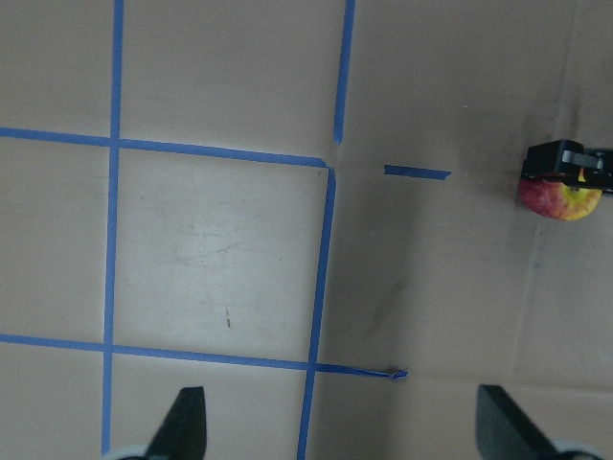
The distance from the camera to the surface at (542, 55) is 47.0 cm.
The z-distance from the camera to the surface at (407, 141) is 48.3 cm.
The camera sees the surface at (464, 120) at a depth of 48.0 cm.
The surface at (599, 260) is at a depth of 50.7 cm.
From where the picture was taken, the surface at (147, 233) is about 49.6 cm away.
